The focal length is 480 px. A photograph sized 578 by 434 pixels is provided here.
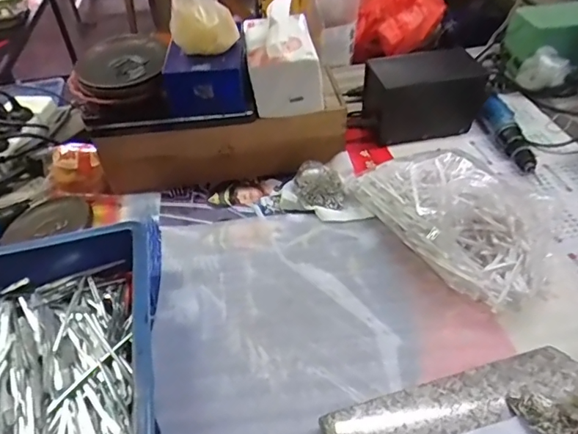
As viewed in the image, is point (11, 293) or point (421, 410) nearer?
point (421, 410)

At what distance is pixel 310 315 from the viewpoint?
0.52 meters

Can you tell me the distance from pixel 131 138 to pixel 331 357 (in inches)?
15.64

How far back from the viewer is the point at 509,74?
90.1cm

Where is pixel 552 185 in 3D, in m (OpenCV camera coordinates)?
(0.363, -0.044, 0.658)

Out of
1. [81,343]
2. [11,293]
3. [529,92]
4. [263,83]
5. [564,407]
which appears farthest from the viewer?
[529,92]

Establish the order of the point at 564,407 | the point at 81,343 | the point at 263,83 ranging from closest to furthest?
the point at 564,407 → the point at 81,343 → the point at 263,83

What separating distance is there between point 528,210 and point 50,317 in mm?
528

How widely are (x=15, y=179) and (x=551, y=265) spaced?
73.9 cm

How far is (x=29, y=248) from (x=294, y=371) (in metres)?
0.32

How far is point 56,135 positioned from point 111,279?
320mm

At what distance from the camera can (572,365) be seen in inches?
16.71

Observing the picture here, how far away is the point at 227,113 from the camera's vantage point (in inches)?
24.26

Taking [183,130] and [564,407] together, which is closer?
[564,407]

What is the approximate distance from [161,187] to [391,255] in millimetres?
354

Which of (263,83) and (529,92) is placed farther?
(529,92)

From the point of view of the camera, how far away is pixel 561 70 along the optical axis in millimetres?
788

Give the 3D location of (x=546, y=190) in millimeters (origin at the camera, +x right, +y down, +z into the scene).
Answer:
(350, -36, 651)

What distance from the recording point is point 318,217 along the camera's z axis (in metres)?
0.63

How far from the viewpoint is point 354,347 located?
0.48 meters

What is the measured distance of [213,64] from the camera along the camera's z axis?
56.2 centimetres

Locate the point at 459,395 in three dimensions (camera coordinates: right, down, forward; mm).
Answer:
(146, 153, 409)

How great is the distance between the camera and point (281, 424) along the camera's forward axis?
0.43 m
